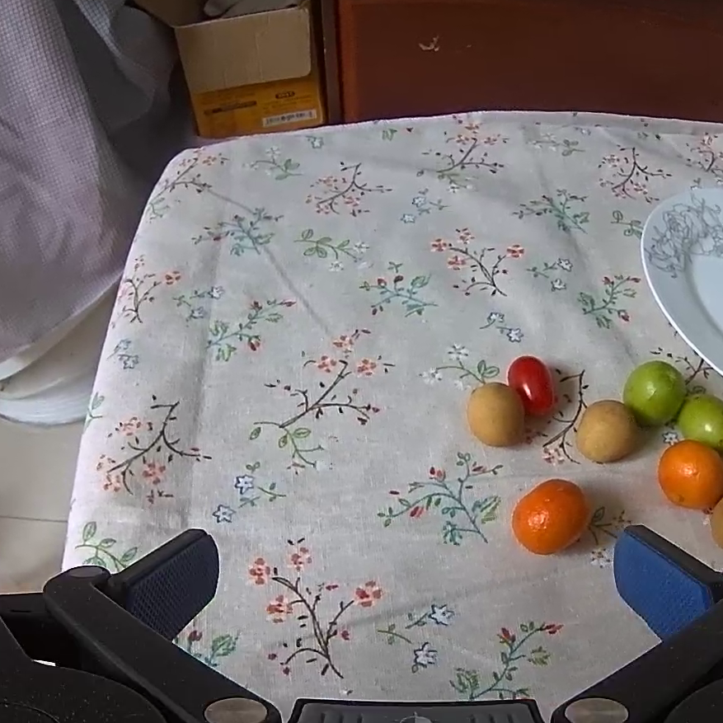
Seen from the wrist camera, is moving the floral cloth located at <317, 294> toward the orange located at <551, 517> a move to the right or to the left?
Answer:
right
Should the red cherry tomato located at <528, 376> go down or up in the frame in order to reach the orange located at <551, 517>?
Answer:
down
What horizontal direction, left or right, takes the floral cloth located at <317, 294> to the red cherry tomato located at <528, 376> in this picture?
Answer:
right
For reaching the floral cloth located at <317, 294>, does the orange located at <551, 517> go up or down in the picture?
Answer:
up
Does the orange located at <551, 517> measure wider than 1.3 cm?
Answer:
yes
